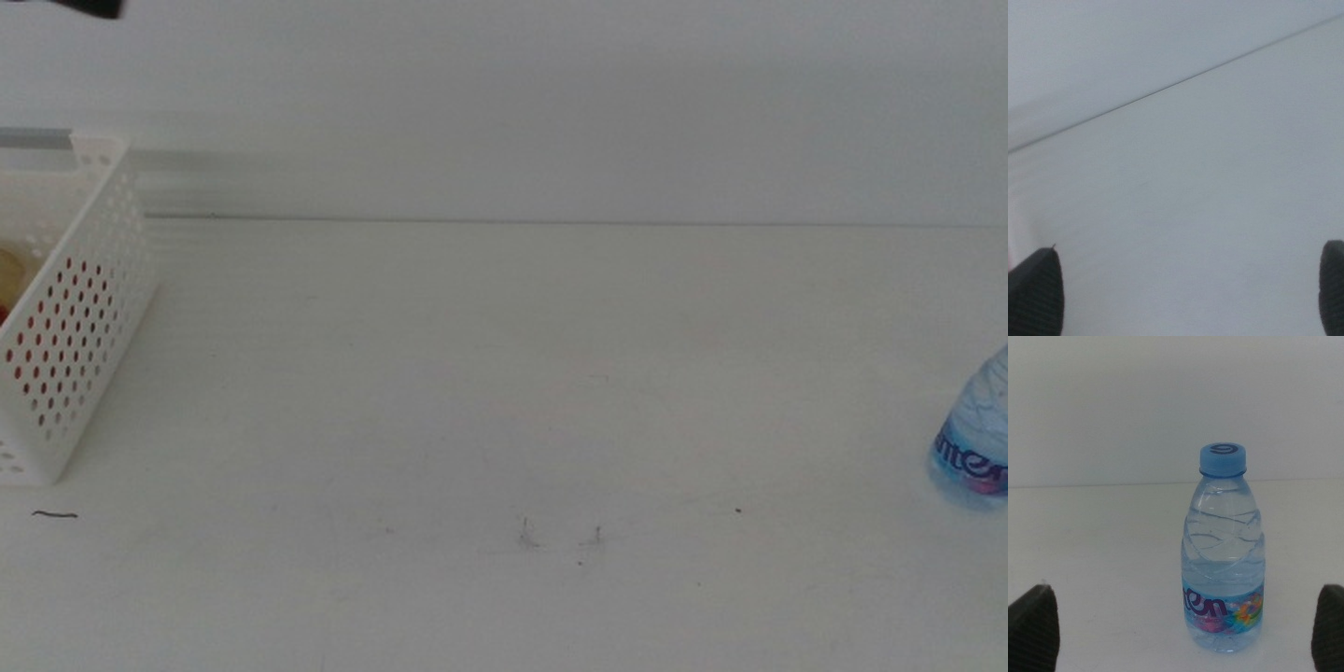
Question: the depth at pixel x=1158, y=527 (inches)? Leave out the unit.
Answer: 20.8

Question: Pixel x=1037, y=391 vs pixel x=1165, y=635: how much deeper into the scene is the first (inches)? Leave out the unit.
Answer: 8.9

Question: how much behind pixel x=1231, y=583 is pixel x=1189, y=448
Measure in inches. Leave out the unit.
Answer: 12.2

Question: is pixel x=1314, y=607 nearer to camera compared to pixel x=1331, y=488
Answer: Yes.

Question: Pixel x=1158, y=527 from pixel x=1165, y=635, distance (inches)? Leave out the unit.
Answer: 7.5

Question: Could you tell me how far apart pixel x=1189, y=448 and pixel x=1037, y=391 really are (inches)? Leave out the unit.
Answer: 9.0

